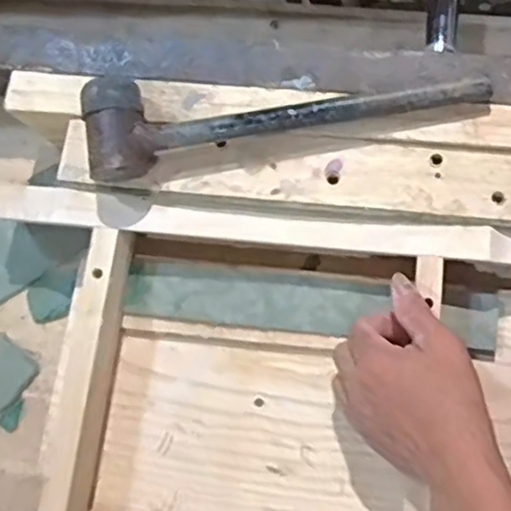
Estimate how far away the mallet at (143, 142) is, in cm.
55.4
